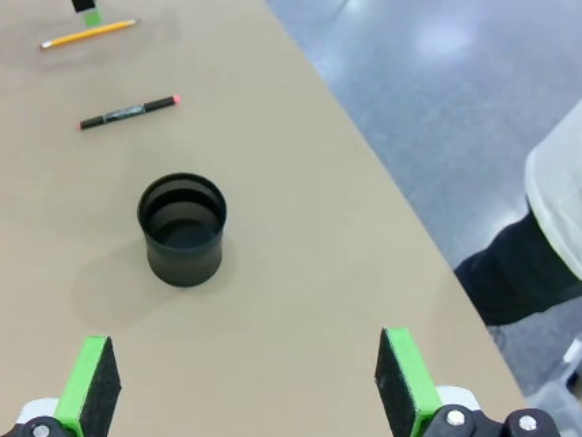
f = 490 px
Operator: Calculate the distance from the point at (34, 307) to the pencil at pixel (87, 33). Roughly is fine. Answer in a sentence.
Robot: The distance of the point at (34, 307) from the pencil at pixel (87, 33) is about 42 centimetres.
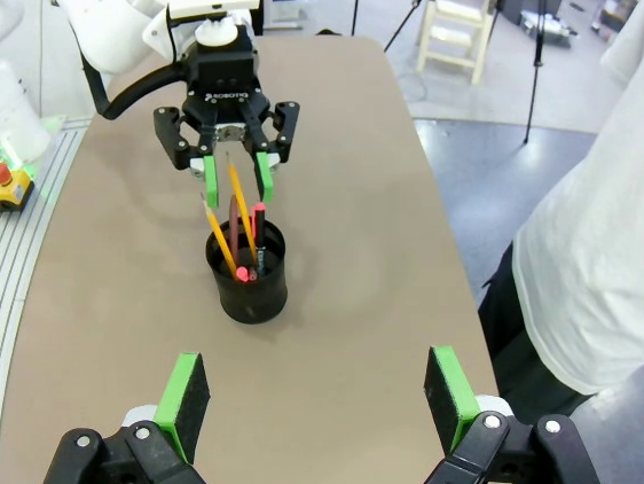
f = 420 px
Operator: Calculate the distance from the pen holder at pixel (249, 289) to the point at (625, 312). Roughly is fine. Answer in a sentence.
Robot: The distance of the pen holder at pixel (249, 289) from the point at (625, 312) is about 48 centimetres.
